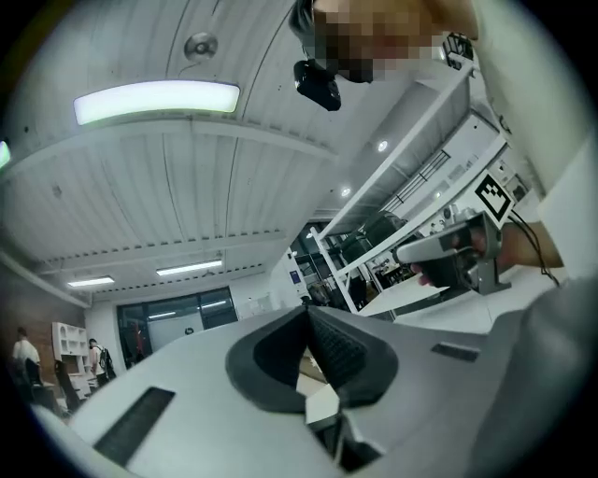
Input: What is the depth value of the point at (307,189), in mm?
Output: 2314mm
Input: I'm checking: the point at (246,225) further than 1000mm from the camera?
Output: Yep
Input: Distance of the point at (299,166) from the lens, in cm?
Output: 184.9cm
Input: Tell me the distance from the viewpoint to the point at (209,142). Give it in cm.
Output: 108.0cm
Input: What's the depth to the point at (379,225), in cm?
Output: 108.0cm
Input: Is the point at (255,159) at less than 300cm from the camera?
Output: Yep
